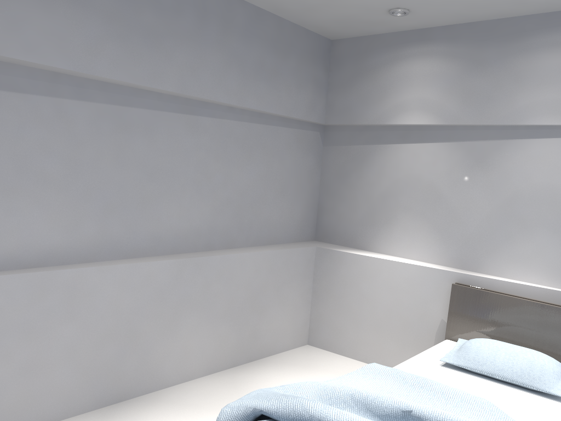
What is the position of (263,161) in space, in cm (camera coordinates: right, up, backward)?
(-14, 41, -402)

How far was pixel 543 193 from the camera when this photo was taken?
11.0 feet

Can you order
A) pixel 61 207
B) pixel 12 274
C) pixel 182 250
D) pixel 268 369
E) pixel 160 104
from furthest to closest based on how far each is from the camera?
pixel 268 369, pixel 182 250, pixel 160 104, pixel 61 207, pixel 12 274

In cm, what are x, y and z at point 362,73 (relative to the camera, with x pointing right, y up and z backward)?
(71, 118, -419)

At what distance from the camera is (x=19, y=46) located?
7.87 feet

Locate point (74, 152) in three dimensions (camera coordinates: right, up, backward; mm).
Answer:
(-1198, 337, -2830)

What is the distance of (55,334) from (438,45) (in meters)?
3.34

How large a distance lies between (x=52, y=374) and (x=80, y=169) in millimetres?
1185

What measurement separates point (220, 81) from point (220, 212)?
98 cm

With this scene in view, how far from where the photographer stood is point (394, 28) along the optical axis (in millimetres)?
3886

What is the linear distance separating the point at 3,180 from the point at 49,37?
2.57 ft

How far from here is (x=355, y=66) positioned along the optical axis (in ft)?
13.9

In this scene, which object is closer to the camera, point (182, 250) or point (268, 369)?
point (182, 250)

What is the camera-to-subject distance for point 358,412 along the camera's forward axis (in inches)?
87.7

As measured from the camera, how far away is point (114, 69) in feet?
9.19

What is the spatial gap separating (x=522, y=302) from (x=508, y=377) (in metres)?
0.66

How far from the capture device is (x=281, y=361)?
13.0ft

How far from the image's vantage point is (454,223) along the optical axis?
3.77 meters

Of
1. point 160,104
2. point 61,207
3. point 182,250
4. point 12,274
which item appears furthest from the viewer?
point 182,250

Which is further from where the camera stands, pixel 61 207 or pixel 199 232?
pixel 199 232

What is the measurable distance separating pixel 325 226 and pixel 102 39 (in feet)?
8.53

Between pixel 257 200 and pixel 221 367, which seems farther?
pixel 257 200

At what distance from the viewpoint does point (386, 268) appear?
3.95 meters
